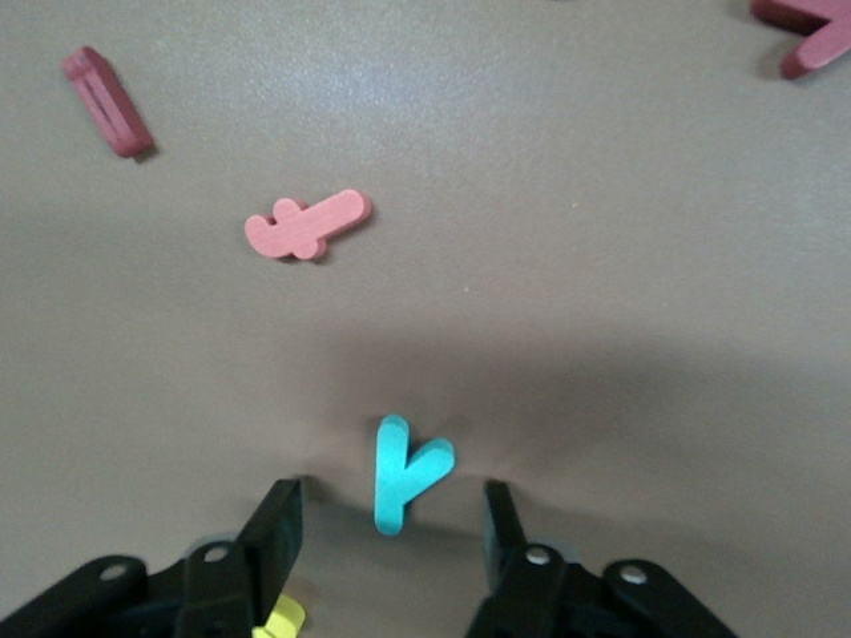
Q: Am I to the right of the pink letter at (307, 223), meaning I should slide left?
[1] No [2] Yes
A: 2
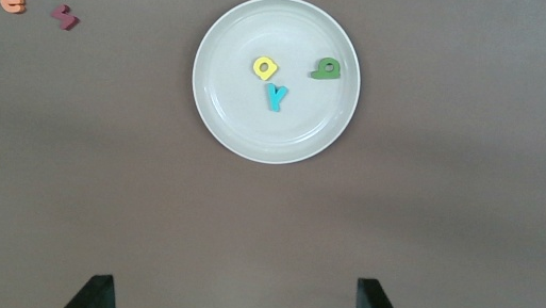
Q: Am I to the right of the green letter at (327, 68), meaning I should slide left?
[1] Yes [2] No
A: 2
